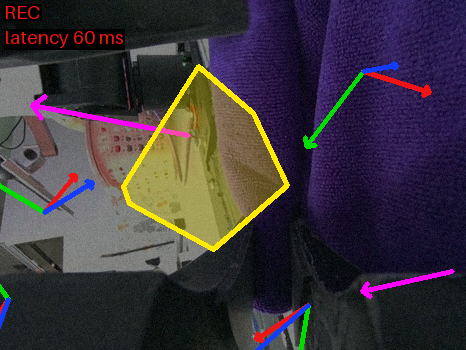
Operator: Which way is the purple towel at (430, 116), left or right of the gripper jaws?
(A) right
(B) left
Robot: (A)
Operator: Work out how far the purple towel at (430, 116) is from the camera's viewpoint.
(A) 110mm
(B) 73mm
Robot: (B)
